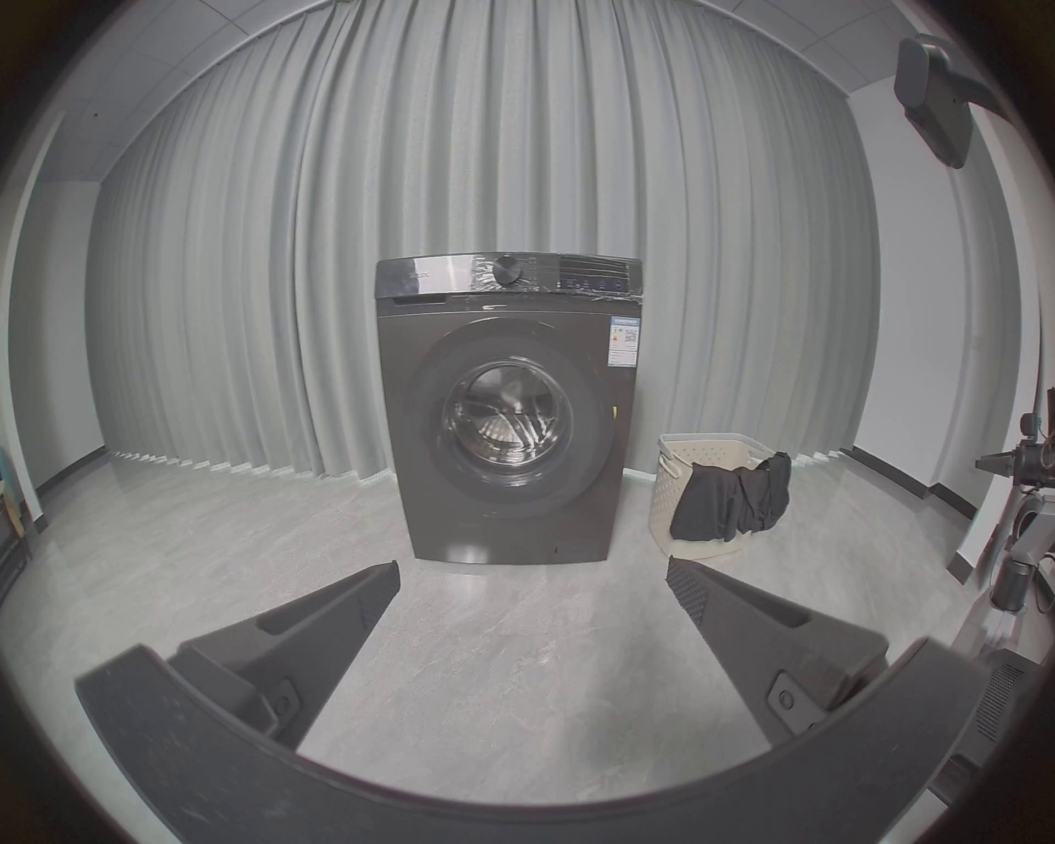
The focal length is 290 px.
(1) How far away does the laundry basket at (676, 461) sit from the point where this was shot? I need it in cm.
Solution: 77.1 centimeters.
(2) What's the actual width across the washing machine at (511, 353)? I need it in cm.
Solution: 58.4 centimeters.
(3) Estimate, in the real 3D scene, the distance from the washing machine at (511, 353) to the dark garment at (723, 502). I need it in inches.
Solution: 27.1 inches.
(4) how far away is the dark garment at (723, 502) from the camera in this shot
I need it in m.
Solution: 0.677 meters.
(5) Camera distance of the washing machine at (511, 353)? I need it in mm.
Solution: 611 millimeters.
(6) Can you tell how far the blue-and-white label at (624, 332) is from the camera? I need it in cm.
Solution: 59.3 centimeters.
